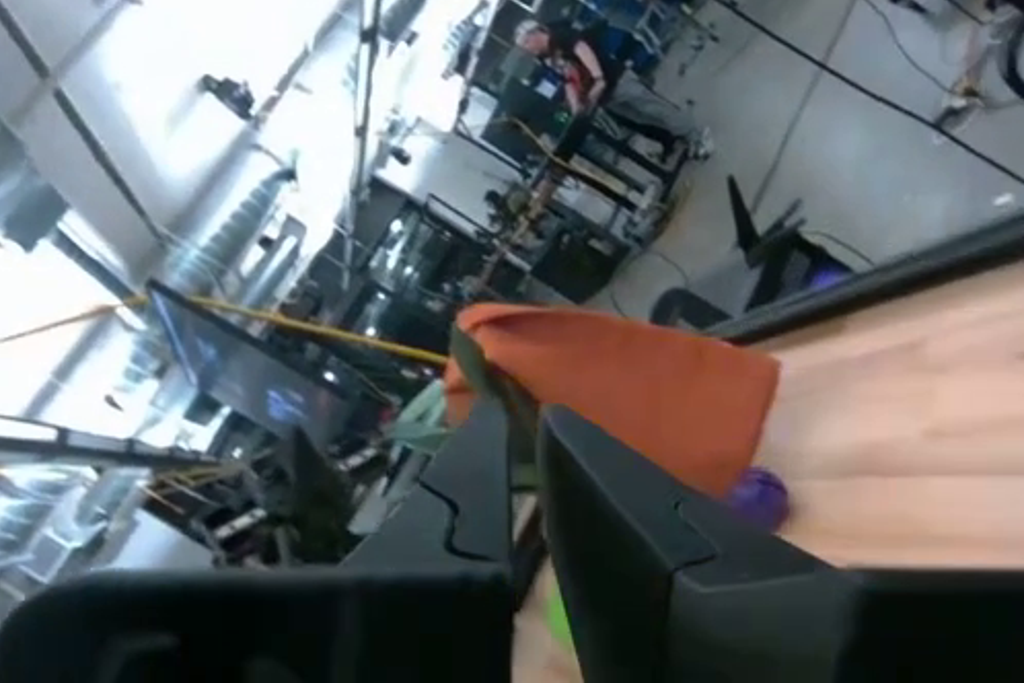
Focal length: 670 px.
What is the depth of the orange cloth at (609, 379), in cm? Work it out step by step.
True span ≈ 23.5 cm
Edge pixels: (461, 328), (760, 432)
Span in pixels = √((760 − 461)² + (432 − 328)²) = 317 px
Distance = focal length × true span ÷ span in pixels = 670 × 23.5 ÷ 317 = 49.7 cm
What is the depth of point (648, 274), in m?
3.856
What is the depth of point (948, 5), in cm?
241.3
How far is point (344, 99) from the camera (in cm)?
449.8
